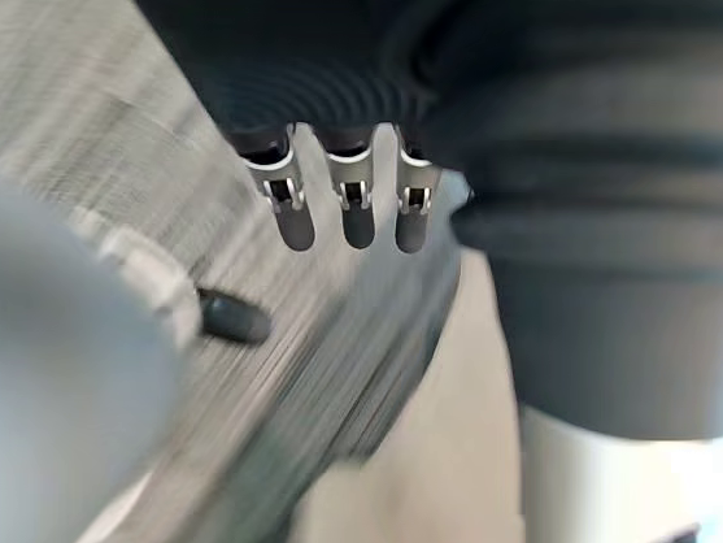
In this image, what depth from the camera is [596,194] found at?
0.06 metres

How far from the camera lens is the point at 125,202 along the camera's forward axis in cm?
56.0

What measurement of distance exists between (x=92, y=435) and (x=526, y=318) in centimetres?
17.0

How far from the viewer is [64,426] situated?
0.14m

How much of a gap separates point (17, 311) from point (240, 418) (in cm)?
50.2

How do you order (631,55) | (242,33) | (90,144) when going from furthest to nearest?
(90,144), (242,33), (631,55)

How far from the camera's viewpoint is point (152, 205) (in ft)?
1.86

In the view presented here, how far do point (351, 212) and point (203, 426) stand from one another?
531 millimetres

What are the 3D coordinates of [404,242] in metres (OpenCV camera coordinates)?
(0.020, -0.013, 0.179)

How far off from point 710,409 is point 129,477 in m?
0.21

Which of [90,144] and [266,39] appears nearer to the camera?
[266,39]

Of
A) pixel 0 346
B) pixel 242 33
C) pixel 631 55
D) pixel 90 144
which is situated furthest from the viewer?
pixel 90 144

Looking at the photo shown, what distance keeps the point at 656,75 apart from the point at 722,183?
0.65 inches

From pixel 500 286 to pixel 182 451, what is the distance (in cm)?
63.2

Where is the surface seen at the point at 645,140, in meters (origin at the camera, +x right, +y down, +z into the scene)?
(0.036, -0.016, 0.050)

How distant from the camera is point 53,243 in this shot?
17.1 centimetres

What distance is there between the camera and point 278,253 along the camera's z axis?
60.8 centimetres

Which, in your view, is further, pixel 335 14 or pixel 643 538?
pixel 643 538

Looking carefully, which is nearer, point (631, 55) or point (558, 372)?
point (631, 55)

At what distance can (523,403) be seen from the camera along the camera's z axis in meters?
0.08

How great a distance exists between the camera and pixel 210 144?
1.943ft

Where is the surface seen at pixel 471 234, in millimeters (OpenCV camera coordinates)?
(19, -6, 68)

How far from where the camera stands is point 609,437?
67 mm
